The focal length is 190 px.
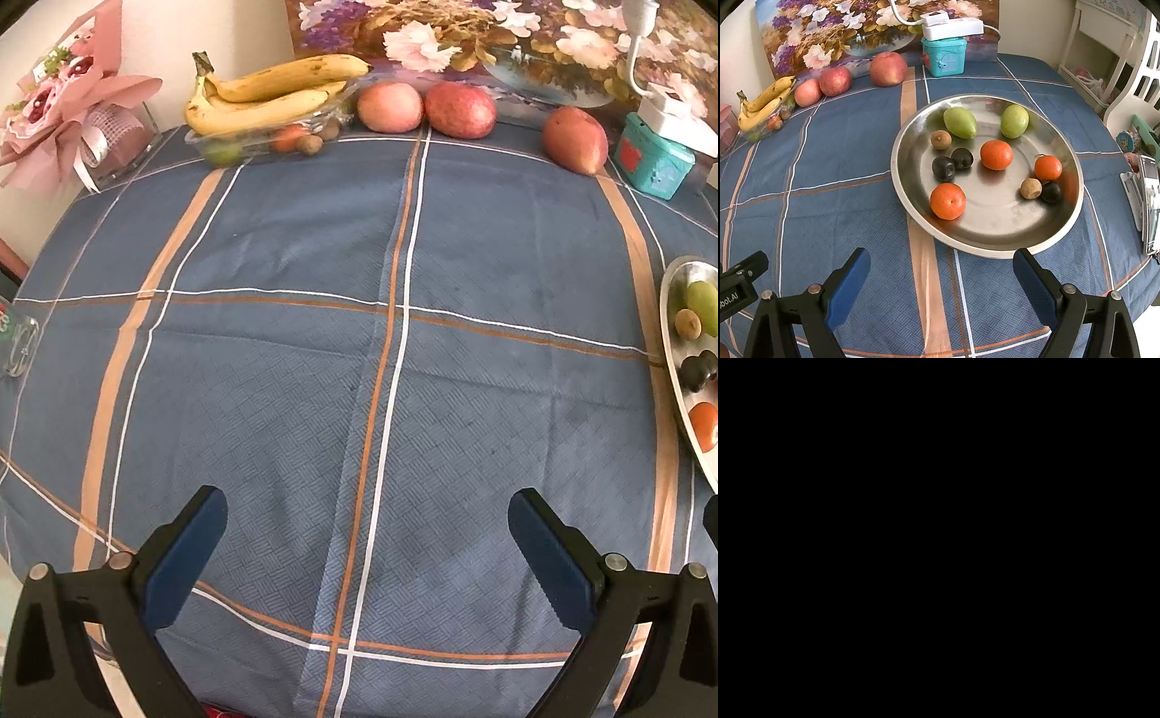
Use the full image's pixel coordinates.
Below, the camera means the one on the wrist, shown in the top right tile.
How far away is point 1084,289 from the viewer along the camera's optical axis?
0.441ft

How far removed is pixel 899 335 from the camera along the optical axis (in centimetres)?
12.7

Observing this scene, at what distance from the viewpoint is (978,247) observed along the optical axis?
0.471 feet

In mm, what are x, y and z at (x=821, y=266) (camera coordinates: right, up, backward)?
(-135, -95, -163)

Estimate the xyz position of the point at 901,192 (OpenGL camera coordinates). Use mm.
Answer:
(-37, -13, -174)

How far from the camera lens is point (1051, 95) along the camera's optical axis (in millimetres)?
318

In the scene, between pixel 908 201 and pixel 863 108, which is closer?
pixel 908 201

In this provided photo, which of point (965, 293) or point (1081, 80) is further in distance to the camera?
point (1081, 80)

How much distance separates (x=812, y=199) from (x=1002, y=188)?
0.242 m

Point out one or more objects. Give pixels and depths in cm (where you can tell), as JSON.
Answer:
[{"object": "teal box", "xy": [944, 57], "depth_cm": 30.5}, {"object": "round metal plate", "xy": [1002, 229], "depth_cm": 18.2}, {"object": "stand", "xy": [1131, 197]}]

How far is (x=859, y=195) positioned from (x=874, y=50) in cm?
34.1

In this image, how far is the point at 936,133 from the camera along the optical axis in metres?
0.226

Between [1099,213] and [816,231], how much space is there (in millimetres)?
367

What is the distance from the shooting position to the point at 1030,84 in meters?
0.334

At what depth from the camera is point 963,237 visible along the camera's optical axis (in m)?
0.169

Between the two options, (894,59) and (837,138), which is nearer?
(837,138)

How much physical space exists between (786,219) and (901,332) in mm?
210

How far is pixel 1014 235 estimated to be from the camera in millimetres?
176
